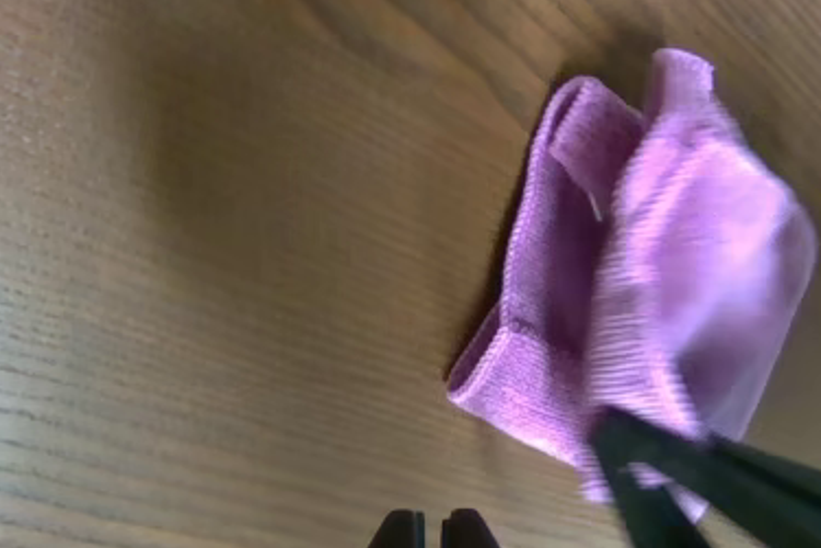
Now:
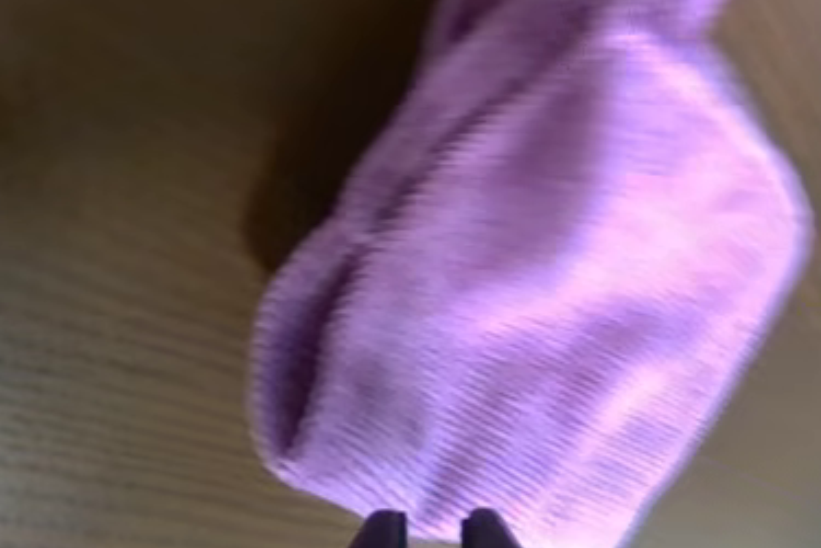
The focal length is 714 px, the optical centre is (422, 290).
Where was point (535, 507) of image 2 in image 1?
hidden
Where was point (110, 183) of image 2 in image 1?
[352, 265]
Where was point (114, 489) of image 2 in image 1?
[352, 447]
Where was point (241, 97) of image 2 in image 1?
[418, 212]
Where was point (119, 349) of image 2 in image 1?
[355, 361]
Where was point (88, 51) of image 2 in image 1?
[342, 197]
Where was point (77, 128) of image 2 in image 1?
[336, 237]
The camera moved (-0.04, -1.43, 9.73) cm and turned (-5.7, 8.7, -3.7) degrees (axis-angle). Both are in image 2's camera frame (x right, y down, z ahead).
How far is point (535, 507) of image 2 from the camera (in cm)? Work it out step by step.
Match in image 1: hidden, so can't triangulate
Depth by eye ~ 16.2 cm
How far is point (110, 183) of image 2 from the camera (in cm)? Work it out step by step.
Match in image 1: (352, 265)
Lens distortion: small
With the camera's turn undone = (352, 265) rotated by (5.7, -8.7, 3.7) degrees = (243, 183)
Shift in x = 243 - 110 = 133 px
Pixels from centre = 243 - 422 = -179 px
Depth = (focal length * move right - pixels from centre * move ahead) / shift = (714 * (-0.04) - (-179) * 9.73) / 133 = (-28.56 - (-1741.67)) / 133 = 1713.11 / 133 = 12.9 cm
